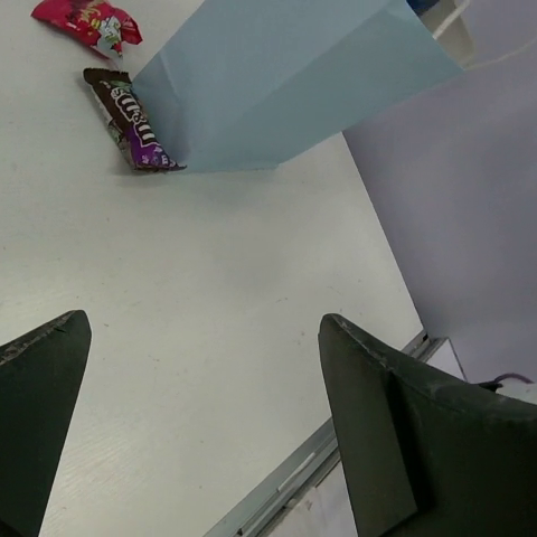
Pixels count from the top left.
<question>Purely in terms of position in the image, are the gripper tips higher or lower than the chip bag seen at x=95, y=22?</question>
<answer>In the image, the gripper tips appear lower than the chip bag seen at x=95, y=22.</answer>
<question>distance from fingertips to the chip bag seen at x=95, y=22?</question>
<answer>40.3cm.</answer>
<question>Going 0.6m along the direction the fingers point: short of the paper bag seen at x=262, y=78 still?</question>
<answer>no</answer>
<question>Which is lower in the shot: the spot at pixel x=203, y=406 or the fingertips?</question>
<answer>In the shot, the spot at pixel x=203, y=406 appears lower than the fingertips.</answer>
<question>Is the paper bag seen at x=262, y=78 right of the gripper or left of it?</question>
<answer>Right, I think.</answer>
